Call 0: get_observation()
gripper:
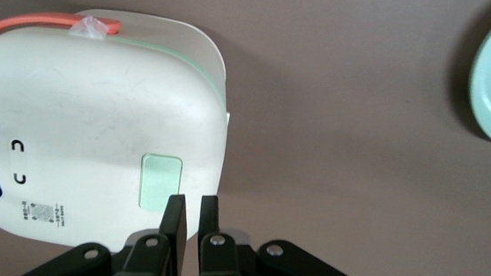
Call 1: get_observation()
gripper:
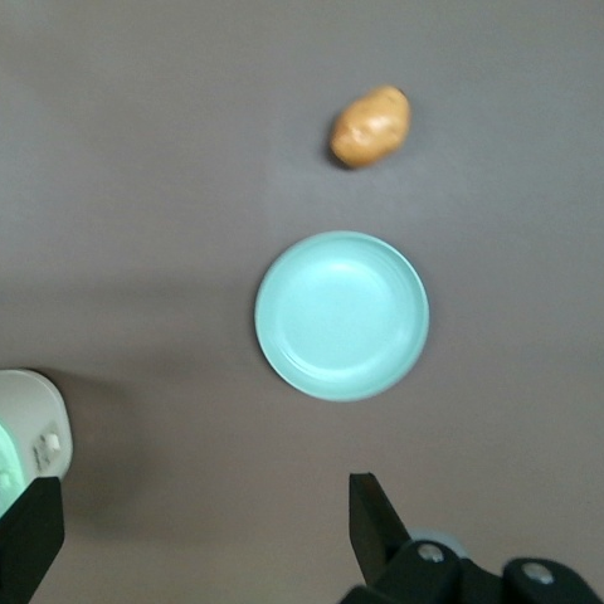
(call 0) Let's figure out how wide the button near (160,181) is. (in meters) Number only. 0.025
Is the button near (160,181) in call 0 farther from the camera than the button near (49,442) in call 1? No.
